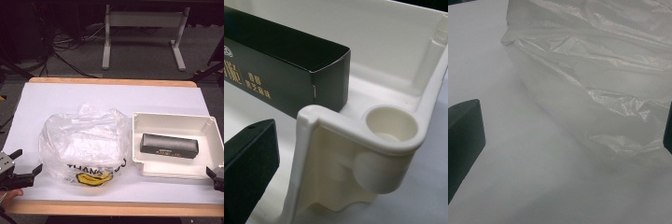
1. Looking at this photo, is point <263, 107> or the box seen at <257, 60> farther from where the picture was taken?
Looking at point <263, 107> and the box seen at <257, 60>, the one further back is point <263, 107>.
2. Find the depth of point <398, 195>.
The distance from the camera to point <398, 195> is 0.130 m.
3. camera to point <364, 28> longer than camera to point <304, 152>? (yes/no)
Yes
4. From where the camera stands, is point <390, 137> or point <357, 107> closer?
Checking point <390, 137> against point <357, 107>, the one with less depth is point <390, 137>.
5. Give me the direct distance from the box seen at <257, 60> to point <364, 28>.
The Euclidean distance from the box seen at <257, 60> to point <364, 28> measures 0.129 m.
